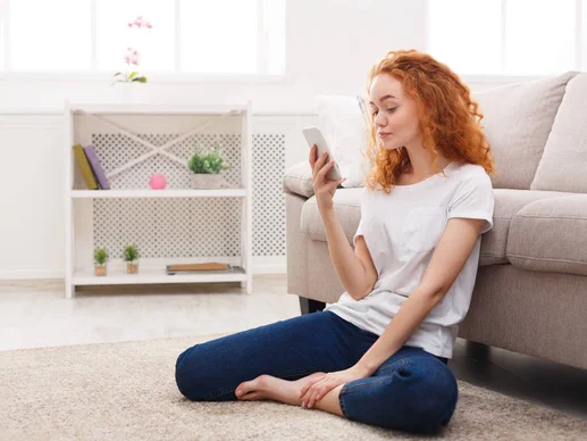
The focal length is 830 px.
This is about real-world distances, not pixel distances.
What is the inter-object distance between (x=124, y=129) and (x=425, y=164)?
104 inches

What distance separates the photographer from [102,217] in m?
4.23

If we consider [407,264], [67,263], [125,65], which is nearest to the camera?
[407,264]

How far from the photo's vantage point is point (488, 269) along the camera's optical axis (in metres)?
1.99

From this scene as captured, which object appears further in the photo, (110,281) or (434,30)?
(434,30)

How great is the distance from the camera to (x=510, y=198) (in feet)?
6.67

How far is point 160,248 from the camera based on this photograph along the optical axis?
429 centimetres

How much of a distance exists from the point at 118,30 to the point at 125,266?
1.26 meters

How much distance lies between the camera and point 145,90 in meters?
4.24

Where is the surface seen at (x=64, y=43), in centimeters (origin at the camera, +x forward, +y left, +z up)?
(439, 121, 93)

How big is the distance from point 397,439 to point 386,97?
2.35 feet

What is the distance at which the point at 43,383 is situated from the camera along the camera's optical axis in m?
2.10

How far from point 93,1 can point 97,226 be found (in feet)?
3.89

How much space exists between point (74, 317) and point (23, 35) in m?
1.88

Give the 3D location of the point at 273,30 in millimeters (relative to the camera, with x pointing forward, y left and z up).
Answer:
(4515, 111, 1029)

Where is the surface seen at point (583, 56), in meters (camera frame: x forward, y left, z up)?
(4.67, -1.62, 0.92)

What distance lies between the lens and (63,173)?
4.21 meters

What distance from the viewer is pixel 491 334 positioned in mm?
1982

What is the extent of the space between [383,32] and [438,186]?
109 inches

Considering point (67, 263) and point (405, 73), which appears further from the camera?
point (67, 263)

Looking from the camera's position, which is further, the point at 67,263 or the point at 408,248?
the point at 67,263

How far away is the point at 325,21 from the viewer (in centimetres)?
437

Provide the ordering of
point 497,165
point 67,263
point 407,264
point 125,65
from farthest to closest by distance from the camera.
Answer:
point 125,65
point 67,263
point 497,165
point 407,264
